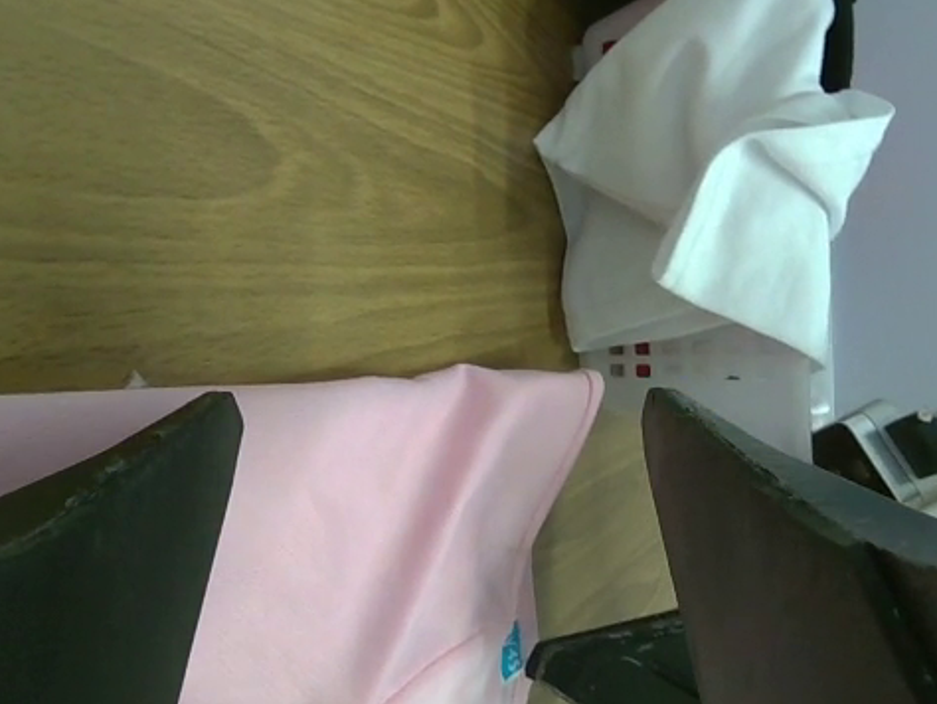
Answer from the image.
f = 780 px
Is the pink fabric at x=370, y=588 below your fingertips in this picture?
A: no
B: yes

B

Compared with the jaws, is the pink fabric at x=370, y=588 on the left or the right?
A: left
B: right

A

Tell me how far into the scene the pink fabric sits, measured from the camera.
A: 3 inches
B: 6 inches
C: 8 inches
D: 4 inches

C

